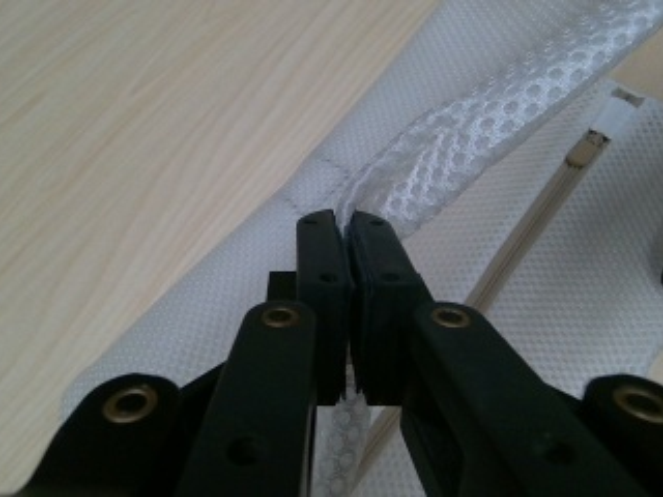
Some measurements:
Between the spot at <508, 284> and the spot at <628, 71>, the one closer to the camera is the spot at <508, 284>.
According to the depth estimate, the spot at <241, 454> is 5.1 cm from the camera.
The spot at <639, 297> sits 22.7 cm from the camera.
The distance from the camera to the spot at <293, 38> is 29.9 cm.
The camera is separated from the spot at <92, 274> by 24.8 cm.
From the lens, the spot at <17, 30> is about 32.0 cm away.
